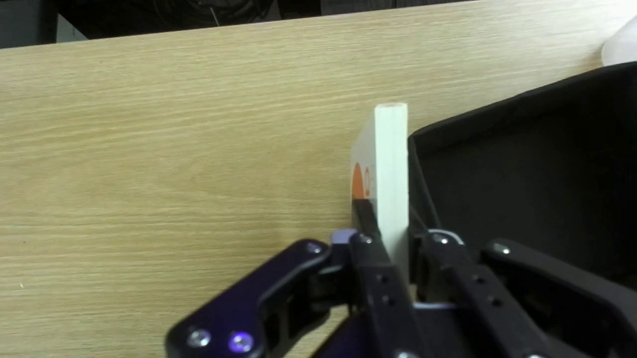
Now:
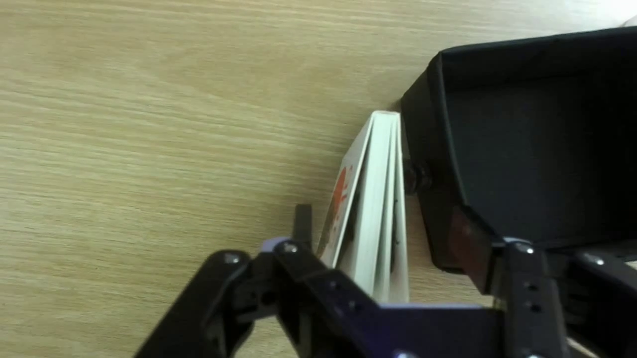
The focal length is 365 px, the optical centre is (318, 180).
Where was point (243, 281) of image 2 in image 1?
on the gripper
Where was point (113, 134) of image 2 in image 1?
[142, 247]
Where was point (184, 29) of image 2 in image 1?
[188, 141]
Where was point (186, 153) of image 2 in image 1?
[207, 254]
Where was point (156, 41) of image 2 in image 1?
[166, 156]
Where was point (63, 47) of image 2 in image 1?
[91, 178]
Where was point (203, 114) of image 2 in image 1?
[215, 214]
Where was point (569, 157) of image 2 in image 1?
[567, 192]
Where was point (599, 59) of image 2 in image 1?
[573, 99]
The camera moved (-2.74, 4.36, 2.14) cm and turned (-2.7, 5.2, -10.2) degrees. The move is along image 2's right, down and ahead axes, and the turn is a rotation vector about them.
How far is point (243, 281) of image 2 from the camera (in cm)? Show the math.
Match in image 1: it moves with the camera, so can't triangulate
Estimated depth ≈ 10.9 cm
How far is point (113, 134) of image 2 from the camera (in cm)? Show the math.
Match in image 1: (142, 247)
Lens distortion: small
Corrected for the turn = (142, 247) rotated by (2.7, -5.2, 10.2) degrees = (92, 196)
Shift in y = 196 − 134 = 62 px
Pixels from centre = 196 − 180 = 16 px
Depth = (focal length × move down − pixels from centre × move ahead) / shift = (365 × 4.36 − 16 × 2.14) / 62 = (1591.4 − 34.24) / 62 = 1557.16 / 62 = 25.1 cm
